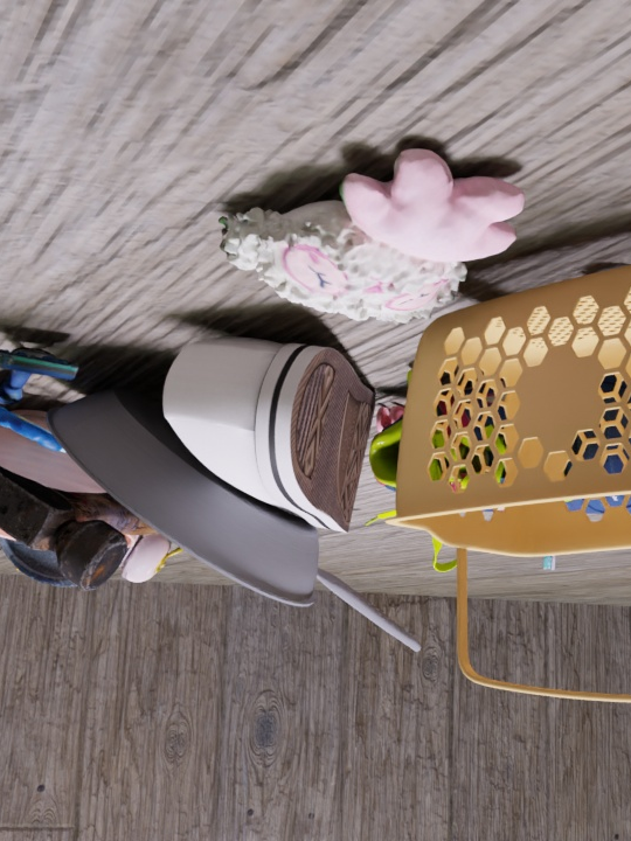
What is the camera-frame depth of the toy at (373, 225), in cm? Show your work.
Opposite edges: (267, 285), (522, 192)
Actual size across the line of sight: about 10.0 cm
Size in pixels = sqrt((522 - 267)^2 + (285 - 192)^2) = 271 px
Focal length: about 1070 px
Depth = focal length * actual size / size in pixels = 1070 * 10.0 / 271 = 39.5 cm
